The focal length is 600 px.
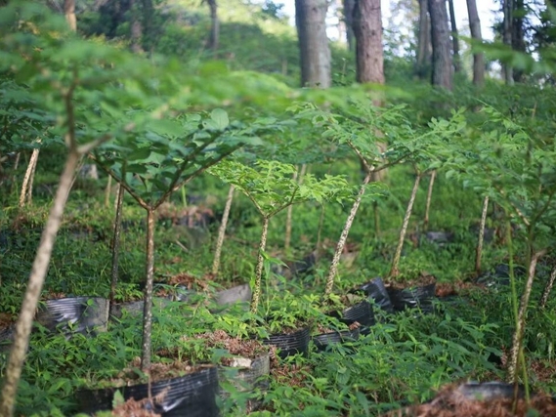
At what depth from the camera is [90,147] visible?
2.16 metres

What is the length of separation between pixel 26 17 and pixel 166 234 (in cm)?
479

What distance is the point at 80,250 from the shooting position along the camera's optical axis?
543cm

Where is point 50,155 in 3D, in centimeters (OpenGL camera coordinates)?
(-348, 81, -912)

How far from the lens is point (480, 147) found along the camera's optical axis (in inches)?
139

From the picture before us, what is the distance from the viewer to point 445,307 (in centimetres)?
480

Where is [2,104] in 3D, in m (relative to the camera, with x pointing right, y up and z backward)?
(-1.57, 0.60, -3.39)

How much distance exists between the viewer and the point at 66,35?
15.9ft

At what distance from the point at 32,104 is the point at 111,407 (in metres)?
1.43

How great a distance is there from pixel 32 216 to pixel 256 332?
3.10 m

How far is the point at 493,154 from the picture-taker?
315 centimetres

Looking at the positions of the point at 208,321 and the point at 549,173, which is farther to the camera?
the point at 208,321

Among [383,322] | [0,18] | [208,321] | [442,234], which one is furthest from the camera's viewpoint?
[442,234]

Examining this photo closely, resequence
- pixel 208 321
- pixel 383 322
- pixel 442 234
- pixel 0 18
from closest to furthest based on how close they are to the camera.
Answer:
pixel 0 18
pixel 208 321
pixel 383 322
pixel 442 234

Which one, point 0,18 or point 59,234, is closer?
point 0,18

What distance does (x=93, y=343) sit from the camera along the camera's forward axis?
3396mm

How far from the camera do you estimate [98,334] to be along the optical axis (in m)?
3.70

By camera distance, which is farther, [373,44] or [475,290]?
[373,44]

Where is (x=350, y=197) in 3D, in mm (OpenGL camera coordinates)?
(515, 77, -4295)

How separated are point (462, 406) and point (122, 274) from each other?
11.7 ft

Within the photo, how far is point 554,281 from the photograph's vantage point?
5.12 m

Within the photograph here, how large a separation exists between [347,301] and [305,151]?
2.09 meters

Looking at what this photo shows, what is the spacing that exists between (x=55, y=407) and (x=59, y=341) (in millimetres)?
972
